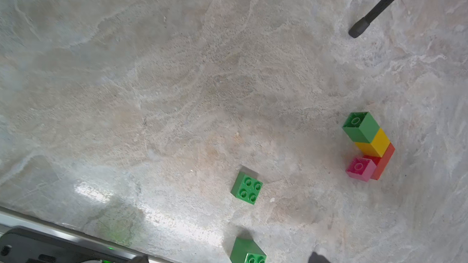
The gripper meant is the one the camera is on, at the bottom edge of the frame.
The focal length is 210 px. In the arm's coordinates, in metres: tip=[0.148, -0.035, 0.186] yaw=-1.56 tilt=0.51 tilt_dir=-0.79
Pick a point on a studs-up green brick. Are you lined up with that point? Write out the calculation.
Studs-up green brick: at (247, 257)
Where the gripper would land: (176, 172)
Error right in the image: about 0.082 m
Error up in the image: about -0.106 m
Image right, in the arm's axes = (cos(yaw), sin(yaw)) = (cos(-1.56), sin(-1.56)) = (0.011, -1.000)
Image up, in the arm's axes = (-sin(yaw), cos(yaw)) = (1.000, 0.011)
Move = error right * image right + error up * image up = 0.082 * (0.011, -1.000) + (-0.106) * (1.000, 0.011) = (-0.105, -0.083) m
Goal = tip + move = (0.148, -0.035) + (-0.105, -0.083) = (0.043, -0.118) m
Length of the move = sqrt((-0.105)^2 + (-0.083)^2) = 0.134 m
Lined up (within 0.02 m)? 0.134 >= 0.02, so no
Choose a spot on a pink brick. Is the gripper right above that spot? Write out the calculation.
Pink brick: at (361, 168)
Where the gripper would land: (176, 172)
Error right in the image: about 0.300 m
Error up in the image: about -0.015 m
Image right, in the arm's axes = (cos(yaw), sin(yaw)) = (cos(-1.56), sin(-1.56)) = (0.011, -1.000)
Image up, in the arm's axes = (-sin(yaw), cos(yaw)) = (1.000, 0.011)
Move = error right * image right + error up * image up = 0.300 * (0.011, -1.000) + (-0.015) * (1.000, 0.011) = (-0.012, -0.300) m
Goal = tip + move = (0.148, -0.035) + (-0.012, -0.300) = (0.136, -0.335) m
Length of the move = sqrt((-0.012)^2 + (-0.300)^2) = 0.300 m
Lined up (within 0.02 m)? 0.300 >= 0.02, so no
